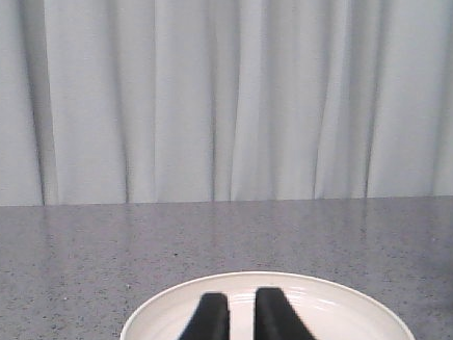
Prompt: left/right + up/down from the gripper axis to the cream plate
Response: 0.096 m right; 0.166 m down.

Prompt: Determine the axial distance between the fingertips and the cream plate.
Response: About 0.215 m.

